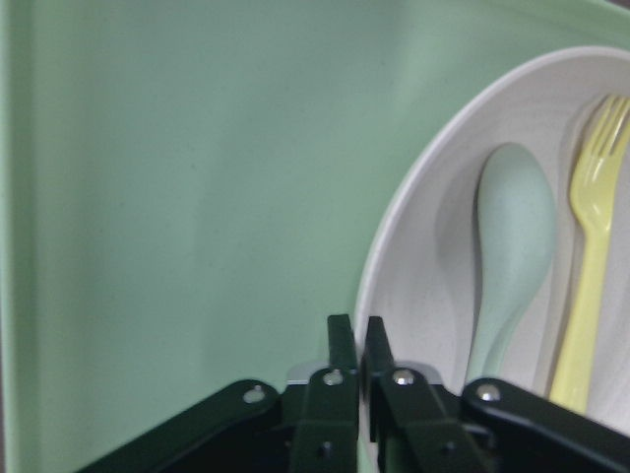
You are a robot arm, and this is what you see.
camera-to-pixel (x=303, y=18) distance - 153 millimetres
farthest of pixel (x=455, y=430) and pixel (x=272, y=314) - Pixel (x=272, y=314)
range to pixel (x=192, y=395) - 156 millimetres
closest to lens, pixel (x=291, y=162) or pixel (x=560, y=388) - Pixel (x=291, y=162)
